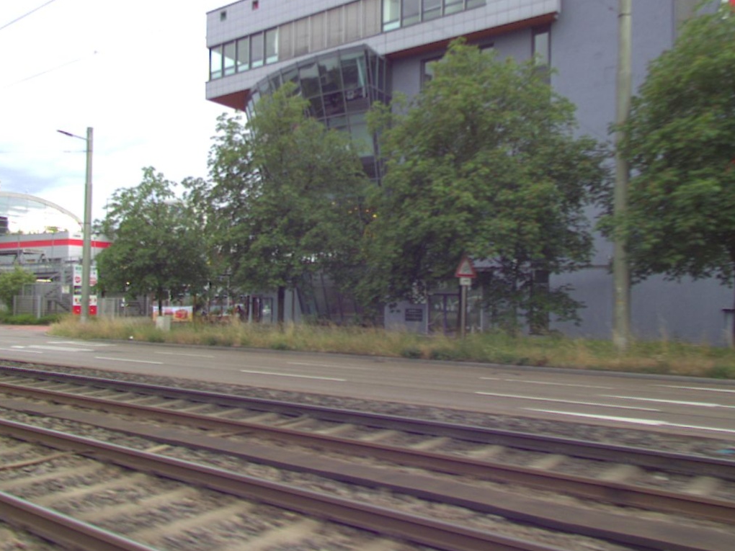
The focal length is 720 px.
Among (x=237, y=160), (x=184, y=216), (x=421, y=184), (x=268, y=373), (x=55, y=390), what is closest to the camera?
(x=55, y=390)

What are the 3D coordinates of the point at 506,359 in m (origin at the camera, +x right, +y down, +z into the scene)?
(3.73, 2.22, 19.88)

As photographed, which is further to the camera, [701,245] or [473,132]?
[473,132]

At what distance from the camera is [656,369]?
58.1 ft

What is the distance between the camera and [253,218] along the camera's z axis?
27206mm

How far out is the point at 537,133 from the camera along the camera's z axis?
23309 millimetres

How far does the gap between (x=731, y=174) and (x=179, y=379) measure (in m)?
13.6

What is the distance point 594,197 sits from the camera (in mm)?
22026

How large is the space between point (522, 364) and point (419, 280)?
7.03 m

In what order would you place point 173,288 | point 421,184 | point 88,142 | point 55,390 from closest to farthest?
1. point 55,390
2. point 421,184
3. point 173,288
4. point 88,142

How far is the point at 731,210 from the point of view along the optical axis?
17545 millimetres

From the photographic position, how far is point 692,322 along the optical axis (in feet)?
103

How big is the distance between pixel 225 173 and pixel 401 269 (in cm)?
928

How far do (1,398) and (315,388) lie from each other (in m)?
5.21

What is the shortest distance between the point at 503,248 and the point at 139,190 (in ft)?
67.4

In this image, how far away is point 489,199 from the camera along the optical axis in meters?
23.1

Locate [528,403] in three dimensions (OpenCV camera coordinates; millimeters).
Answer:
(2491, 1946, 11423)

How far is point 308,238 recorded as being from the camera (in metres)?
26.4

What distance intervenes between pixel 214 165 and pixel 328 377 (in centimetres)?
1665

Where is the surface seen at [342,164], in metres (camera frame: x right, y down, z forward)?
(-1.10, -4.56, 30.35)

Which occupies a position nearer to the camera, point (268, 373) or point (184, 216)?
point (268, 373)

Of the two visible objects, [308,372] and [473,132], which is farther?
[473,132]

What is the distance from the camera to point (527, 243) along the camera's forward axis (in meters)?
21.2
